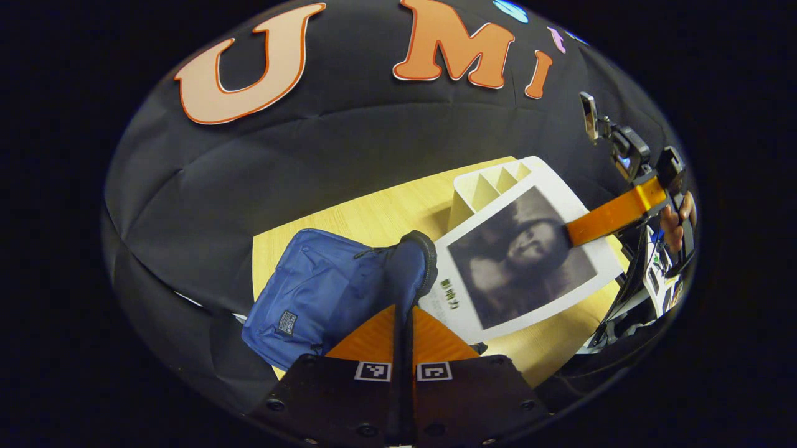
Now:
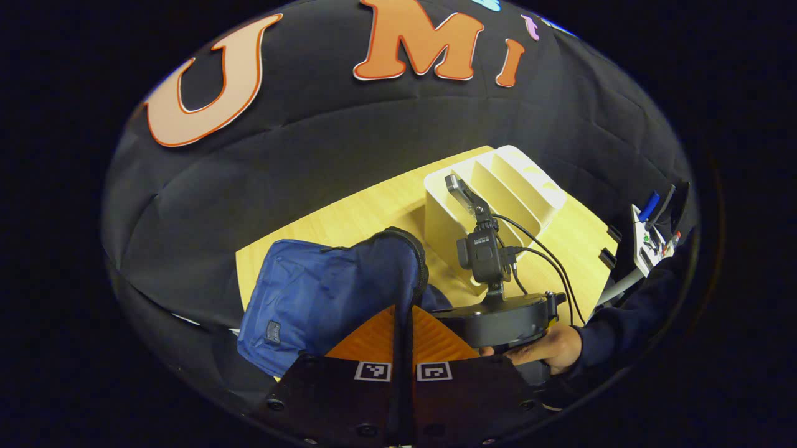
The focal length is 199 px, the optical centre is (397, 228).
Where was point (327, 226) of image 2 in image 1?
[349, 219]
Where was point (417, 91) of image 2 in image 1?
[451, 95]
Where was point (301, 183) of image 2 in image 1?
[329, 175]
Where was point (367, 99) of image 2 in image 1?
[403, 98]
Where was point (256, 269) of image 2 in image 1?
[274, 256]
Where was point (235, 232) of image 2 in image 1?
[257, 216]
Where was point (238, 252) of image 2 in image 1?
[256, 237]
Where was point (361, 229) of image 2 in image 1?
[383, 226]
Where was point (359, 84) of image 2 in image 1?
[397, 84]
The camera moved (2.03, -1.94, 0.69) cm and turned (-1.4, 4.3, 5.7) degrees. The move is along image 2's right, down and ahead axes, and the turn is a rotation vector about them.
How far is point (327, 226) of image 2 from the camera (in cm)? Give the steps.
Same point in image 1: (349, 219)
Lens distortion: small
Without the rotation = (349, 219) rotated by (1.4, -4.3, -5.7) degrees = (332, 220)
Parallax in y = 220 - 226 = -6 px, too small to triangulate
Estimated depth ≈ 54.7 cm
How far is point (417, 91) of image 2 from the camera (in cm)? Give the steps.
Same point in image 1: (451, 95)
Lens distortion: too large to triangulate
Estimated depth ≈ 38.0 cm
